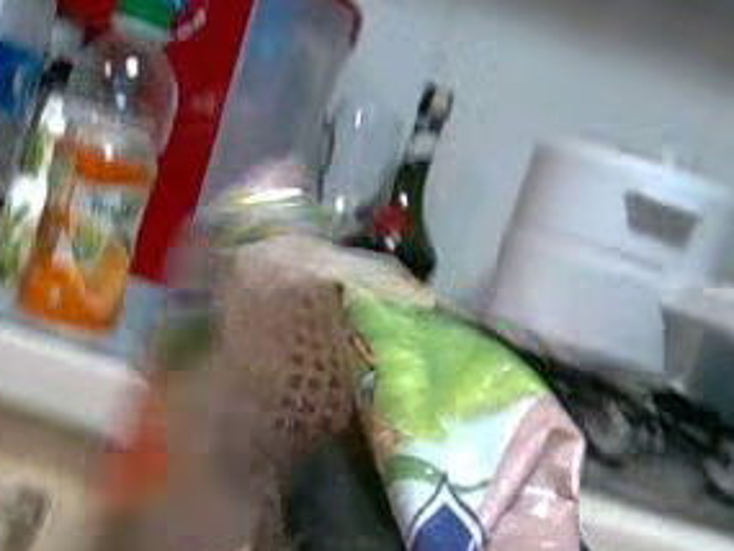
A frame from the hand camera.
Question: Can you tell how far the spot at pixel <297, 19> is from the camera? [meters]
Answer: 0.833 m from the camera.

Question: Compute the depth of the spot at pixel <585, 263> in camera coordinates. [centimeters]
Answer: It's about 80.7 cm away.

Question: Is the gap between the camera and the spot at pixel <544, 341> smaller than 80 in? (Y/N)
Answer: Y

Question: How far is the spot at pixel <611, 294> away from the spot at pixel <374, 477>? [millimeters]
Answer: About 756 mm apart.

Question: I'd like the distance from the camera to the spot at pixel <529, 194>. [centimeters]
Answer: Roughly 84.2 cm from the viewpoint.

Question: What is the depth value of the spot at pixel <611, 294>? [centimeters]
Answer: 80.5 cm, roughly.

